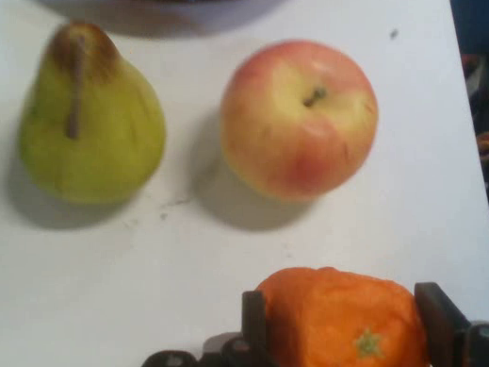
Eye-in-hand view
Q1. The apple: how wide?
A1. 7.7 centimetres

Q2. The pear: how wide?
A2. 6.5 centimetres

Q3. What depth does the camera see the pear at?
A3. 24.9 centimetres

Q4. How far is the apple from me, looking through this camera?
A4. 26.3 centimetres

